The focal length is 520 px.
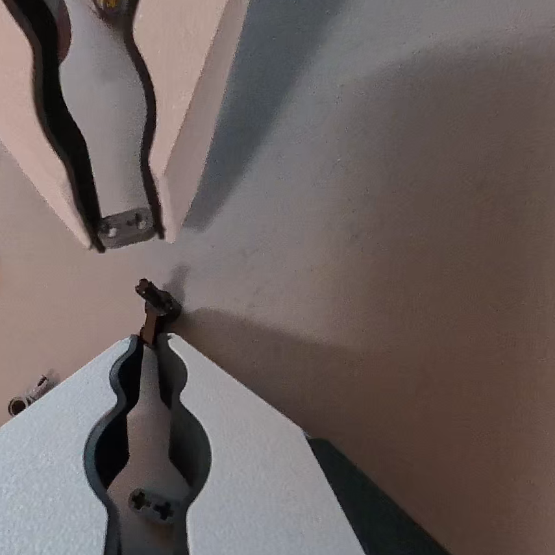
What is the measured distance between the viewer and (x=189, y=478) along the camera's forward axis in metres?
0.099

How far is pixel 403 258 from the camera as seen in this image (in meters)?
0.155

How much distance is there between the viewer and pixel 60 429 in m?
0.087

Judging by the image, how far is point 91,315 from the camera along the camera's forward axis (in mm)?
157

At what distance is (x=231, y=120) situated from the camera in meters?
0.176

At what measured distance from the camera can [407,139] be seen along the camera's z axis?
167mm
